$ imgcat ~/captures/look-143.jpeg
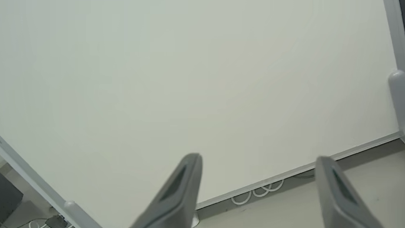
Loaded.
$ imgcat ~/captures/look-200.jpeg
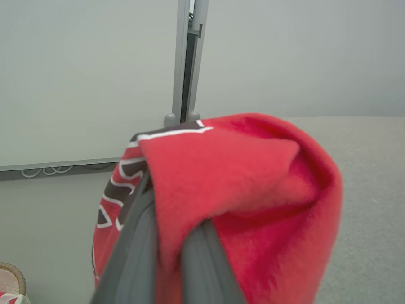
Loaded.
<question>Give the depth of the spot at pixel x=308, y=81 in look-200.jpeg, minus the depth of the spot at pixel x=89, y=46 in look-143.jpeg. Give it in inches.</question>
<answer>4.7 inches</answer>
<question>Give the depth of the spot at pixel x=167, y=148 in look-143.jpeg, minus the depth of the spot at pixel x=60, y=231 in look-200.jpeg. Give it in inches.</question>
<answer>8.2 inches</answer>
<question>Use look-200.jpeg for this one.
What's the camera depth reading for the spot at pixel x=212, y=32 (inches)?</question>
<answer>24.1 inches</answer>
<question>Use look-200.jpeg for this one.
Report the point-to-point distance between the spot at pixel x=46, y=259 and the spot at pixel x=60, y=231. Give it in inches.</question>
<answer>3.2 inches</answer>
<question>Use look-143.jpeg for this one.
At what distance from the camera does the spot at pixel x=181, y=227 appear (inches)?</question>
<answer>3.3 inches</answer>
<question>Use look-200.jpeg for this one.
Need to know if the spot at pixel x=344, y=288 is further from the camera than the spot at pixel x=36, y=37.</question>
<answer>no</answer>
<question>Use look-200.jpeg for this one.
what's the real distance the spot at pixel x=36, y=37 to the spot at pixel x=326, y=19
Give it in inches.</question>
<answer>32.0 inches</answer>
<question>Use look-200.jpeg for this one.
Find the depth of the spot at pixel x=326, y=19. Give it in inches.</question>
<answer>27.2 inches</answer>
